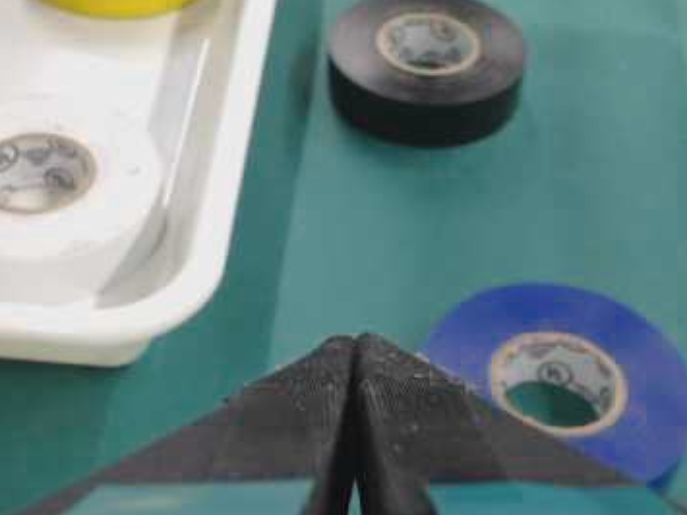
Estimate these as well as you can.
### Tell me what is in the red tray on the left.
The tray is white, not red; it holds rolls of tape.

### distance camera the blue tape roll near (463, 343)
30.1 centimeters

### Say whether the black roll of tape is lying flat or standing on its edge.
Lying flat

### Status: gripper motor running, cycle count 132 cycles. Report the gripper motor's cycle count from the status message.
The gripper motor's cycle count is 132 cycles.

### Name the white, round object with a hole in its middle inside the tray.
A roll of white tape

